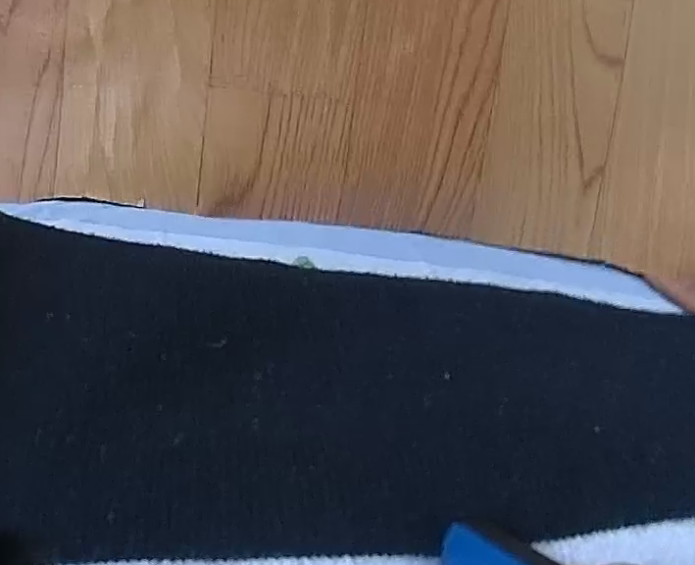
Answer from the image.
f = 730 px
relative depth the point at (396, 211) wrt the point at (173, 10) - 62 mm
the point at (601, 106) → the point at (660, 52) length - 56 mm
the point at (547, 10) depth estimate - 405 mm
the point at (601, 106) distance from lens - 430 mm
viewer distance to the point at (645, 133) - 437 mm
